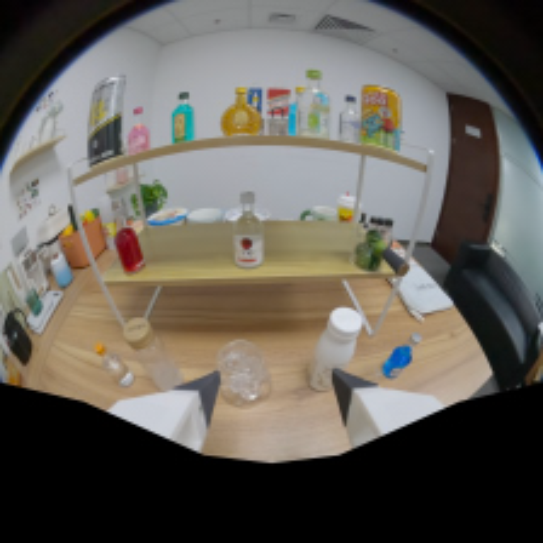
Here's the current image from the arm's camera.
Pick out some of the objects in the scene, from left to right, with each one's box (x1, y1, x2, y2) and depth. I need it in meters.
1. wooden two-tier shelf: [68, 136, 434, 322]; 0.328 m
2. white bottle: [95, 344, 133, 388]; 0.239 m
3. red liquid bottle: [114, 225, 145, 274]; 0.244 m
4. glass jar with lid: [124, 318, 184, 390]; 0.199 m
5. teal liquid bottle: [172, 92, 194, 143]; 0.241 m
6. clear glass cup: [218, 339, 272, 407]; 0.249 m
7. yellow liquid bottle: [221, 87, 262, 136]; 0.259 m
8. clear liquor bottle: [233, 192, 264, 269]; 0.253 m
9. clear liquor bottle: [298, 70, 330, 138]; 0.170 m
10. white bottle: [308, 308, 364, 390]; 0.229 m
11. white bottle: [339, 95, 361, 143]; 0.257 m
12. small blue bottle: [383, 332, 422, 378]; 0.275 m

